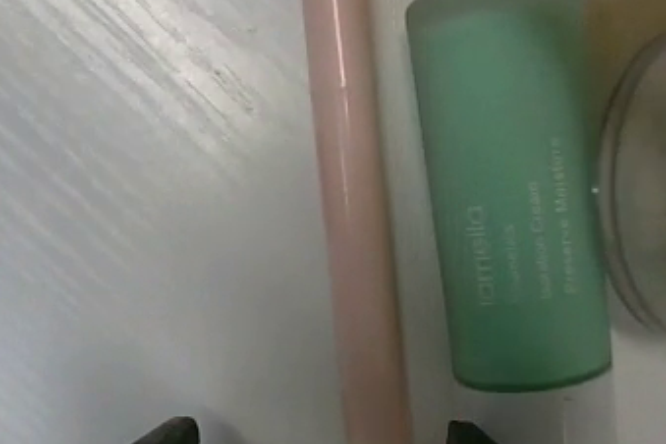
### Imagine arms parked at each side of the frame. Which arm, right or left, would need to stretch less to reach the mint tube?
right

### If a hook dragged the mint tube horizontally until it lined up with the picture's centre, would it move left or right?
left

